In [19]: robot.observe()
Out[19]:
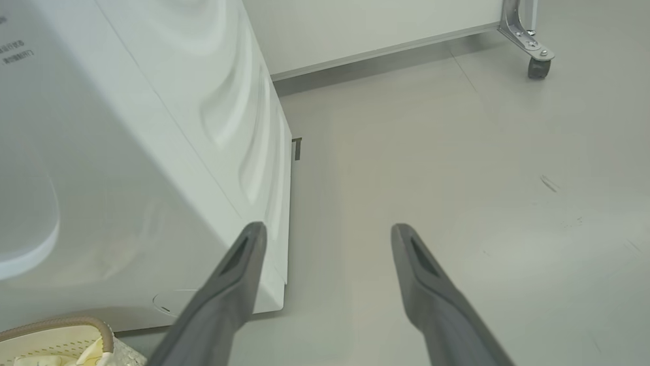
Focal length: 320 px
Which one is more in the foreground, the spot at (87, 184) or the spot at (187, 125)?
spot at (87, 184)
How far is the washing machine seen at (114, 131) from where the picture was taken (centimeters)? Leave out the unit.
20.9
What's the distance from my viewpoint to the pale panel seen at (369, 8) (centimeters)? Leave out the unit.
71.2
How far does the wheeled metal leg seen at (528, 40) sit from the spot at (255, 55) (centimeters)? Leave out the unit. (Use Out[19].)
59.7
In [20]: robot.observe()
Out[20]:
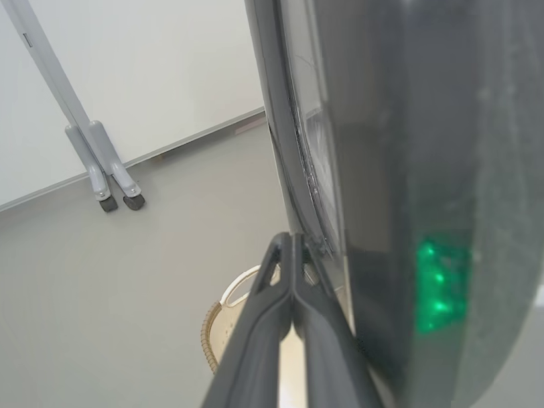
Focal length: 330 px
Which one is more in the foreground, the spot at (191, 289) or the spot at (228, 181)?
spot at (191, 289)
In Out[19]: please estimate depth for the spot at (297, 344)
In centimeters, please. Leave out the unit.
42.1
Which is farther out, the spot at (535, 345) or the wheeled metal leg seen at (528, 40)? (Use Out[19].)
wheeled metal leg seen at (528, 40)
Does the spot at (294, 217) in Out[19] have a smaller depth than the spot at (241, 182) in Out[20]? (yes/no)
yes
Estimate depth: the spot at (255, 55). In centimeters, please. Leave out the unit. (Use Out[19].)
54.3
